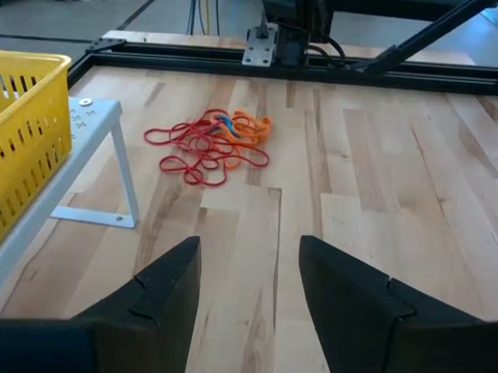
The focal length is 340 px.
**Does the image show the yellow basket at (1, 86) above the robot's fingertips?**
Yes.

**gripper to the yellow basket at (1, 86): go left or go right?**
Pretty sure it's left.

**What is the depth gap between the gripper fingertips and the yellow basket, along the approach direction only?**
10.8 cm along the approach axis.

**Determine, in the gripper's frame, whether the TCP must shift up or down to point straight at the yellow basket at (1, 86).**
It's up.

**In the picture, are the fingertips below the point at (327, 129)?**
Yes.

